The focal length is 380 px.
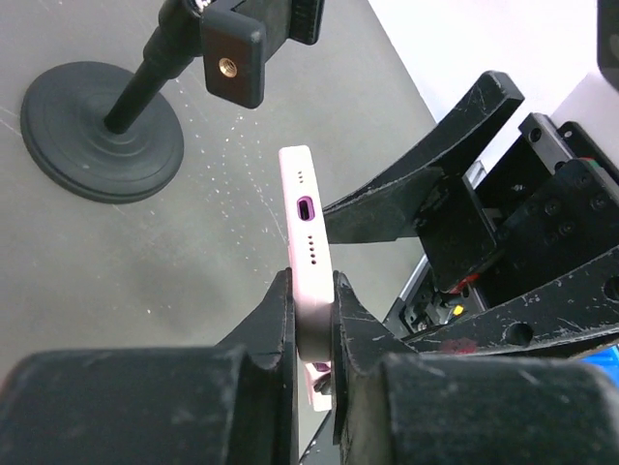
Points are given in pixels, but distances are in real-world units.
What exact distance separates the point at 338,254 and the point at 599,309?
32.1 centimetres

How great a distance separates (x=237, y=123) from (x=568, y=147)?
302mm

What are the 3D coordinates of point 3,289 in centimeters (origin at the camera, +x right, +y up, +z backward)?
(-19.5, -3.5, -23.4)

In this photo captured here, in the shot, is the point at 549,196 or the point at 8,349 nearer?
the point at 549,196

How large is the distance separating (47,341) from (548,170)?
0.30 m

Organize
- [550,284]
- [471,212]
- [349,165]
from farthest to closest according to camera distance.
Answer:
[349,165]
[471,212]
[550,284]

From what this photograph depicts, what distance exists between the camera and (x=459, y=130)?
168 mm

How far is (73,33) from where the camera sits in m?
0.30

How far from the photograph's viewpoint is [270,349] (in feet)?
0.25

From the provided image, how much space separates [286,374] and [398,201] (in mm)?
131

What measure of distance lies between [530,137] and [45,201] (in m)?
0.30

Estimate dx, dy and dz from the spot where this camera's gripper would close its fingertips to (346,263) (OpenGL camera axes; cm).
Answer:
(3.6, -1.5, -28.6)

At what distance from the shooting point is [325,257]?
0.11 m

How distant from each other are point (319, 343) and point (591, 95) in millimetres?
138

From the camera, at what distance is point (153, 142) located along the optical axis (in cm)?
30.2

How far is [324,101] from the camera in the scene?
1.561 ft

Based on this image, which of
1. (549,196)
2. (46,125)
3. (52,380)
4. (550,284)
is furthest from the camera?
(46,125)

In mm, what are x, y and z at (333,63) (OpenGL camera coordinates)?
(25, 228, -505)

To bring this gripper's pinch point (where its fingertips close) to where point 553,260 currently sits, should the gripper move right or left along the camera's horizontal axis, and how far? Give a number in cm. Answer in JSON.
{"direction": "right", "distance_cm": 9.2}

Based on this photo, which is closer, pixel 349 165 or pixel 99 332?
pixel 99 332

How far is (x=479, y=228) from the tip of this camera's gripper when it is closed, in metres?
0.09

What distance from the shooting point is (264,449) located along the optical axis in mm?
62

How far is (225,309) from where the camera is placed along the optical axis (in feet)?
1.07

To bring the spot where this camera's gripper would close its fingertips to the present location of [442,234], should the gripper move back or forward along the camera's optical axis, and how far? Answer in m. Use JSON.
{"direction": "forward", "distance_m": 0.056}

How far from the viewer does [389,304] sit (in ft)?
1.53

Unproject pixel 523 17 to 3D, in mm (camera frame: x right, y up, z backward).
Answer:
(308, 317, -551)
